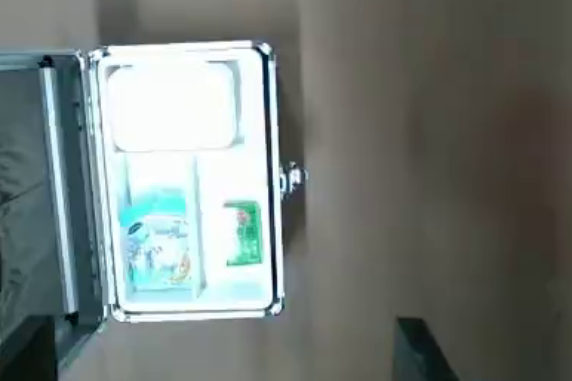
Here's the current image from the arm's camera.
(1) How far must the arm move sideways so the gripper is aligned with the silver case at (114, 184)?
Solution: Left by 0.13m.
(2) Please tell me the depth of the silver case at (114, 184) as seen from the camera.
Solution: 0.53m.
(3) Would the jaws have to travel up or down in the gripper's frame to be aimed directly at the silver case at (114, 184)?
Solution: Down.
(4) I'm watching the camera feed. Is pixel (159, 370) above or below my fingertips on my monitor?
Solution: Below.
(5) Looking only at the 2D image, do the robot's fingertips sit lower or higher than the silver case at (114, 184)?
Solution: Lower.
